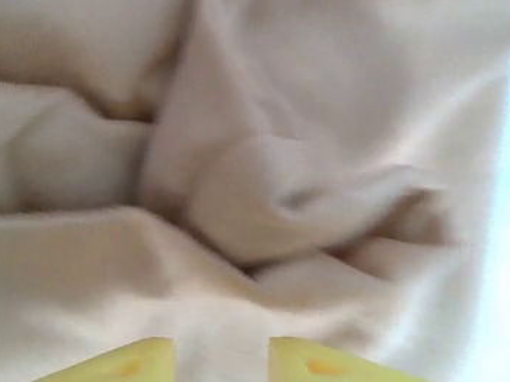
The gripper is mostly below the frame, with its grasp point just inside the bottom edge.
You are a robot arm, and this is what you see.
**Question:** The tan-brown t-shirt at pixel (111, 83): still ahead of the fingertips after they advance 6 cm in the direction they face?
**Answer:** no

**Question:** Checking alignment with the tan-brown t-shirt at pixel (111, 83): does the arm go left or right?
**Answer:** left

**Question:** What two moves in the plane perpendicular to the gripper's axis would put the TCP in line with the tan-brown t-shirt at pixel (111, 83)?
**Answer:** left 1.9 cm; up 3.9 cm

